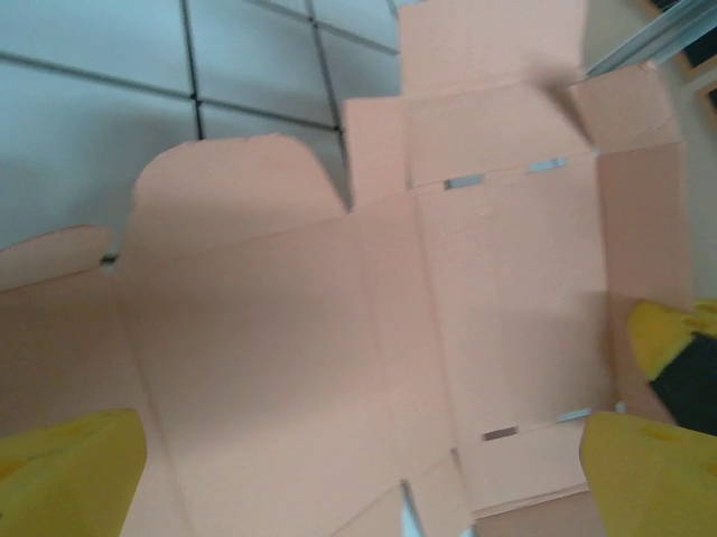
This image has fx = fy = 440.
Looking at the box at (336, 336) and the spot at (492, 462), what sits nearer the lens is the box at (336, 336).
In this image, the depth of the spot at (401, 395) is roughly 227 mm.
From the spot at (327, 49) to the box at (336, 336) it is 242 mm.
